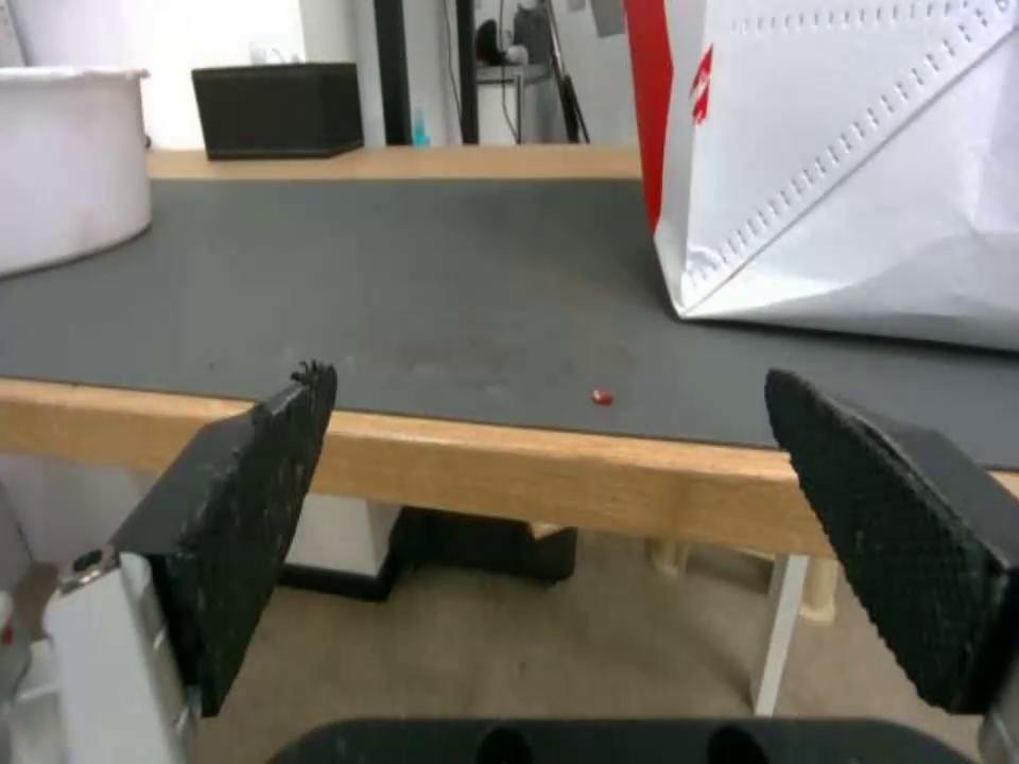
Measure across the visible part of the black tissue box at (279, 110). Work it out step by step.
Actual span ≈ 22.7 cm
Opposite edges: (200, 114), (359, 108)
Span in pixels = √((359 - 200)² + (114 - 108)²) = 159 px
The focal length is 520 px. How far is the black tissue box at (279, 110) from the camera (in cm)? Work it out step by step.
Depth = focal length · actual span / span in pixels = 520 · 22.7 / 159 = 74.2 cm
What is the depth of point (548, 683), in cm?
101.4
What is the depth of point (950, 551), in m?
0.07
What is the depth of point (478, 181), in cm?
56.2
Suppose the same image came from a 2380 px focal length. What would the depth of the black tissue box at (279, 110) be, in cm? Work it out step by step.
Depth = focal length · actual span / span in pixels = 2380 · 22.7 / 159 = 339.8 cm
